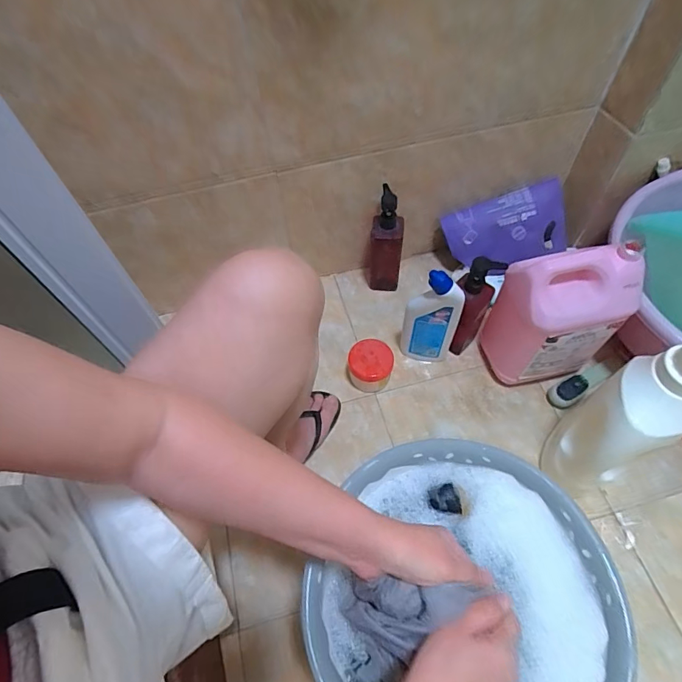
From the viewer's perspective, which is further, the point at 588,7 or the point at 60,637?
the point at 588,7

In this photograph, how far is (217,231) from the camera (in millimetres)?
616

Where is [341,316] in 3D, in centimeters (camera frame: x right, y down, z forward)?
(0.2, -4.4, 76.8)

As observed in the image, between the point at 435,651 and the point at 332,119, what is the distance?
1.805ft

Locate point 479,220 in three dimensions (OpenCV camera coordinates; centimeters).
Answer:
(23.1, -20.1, 72.1)

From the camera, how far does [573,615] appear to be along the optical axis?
1.306 ft

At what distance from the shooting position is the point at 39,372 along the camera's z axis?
21.6 cm

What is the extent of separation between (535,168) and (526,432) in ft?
1.389

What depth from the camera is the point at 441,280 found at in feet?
1.929

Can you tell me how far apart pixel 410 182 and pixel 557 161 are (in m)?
0.244

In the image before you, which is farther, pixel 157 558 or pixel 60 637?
pixel 157 558

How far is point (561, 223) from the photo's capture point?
2.412 ft

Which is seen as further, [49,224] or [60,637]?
[49,224]

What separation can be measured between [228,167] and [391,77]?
22.4 cm

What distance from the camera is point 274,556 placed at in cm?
59.1

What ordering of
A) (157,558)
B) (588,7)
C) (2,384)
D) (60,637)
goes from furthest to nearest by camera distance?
(588,7) → (157,558) → (60,637) → (2,384)

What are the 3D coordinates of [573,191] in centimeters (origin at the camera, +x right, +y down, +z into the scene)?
(38.5, -24.8, 71.6)

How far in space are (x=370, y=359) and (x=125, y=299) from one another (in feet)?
1.179

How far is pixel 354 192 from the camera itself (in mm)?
652

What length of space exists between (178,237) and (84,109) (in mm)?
210

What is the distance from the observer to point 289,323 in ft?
1.165

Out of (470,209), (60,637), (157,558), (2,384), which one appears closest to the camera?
(2,384)

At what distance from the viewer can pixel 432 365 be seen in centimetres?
73.4
